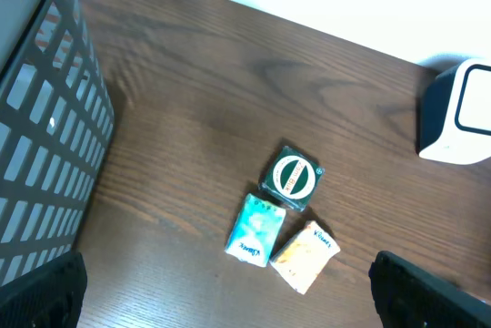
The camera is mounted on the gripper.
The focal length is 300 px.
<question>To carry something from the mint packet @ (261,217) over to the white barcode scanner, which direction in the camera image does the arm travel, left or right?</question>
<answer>Right</answer>
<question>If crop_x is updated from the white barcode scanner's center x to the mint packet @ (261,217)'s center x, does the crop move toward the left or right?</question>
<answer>Left</answer>
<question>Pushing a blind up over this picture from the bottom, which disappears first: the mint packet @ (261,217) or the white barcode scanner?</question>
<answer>The mint packet</answer>
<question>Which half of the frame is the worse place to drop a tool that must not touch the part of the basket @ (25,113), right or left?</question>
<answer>Left</answer>
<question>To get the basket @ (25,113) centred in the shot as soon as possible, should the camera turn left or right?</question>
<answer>Left</answer>
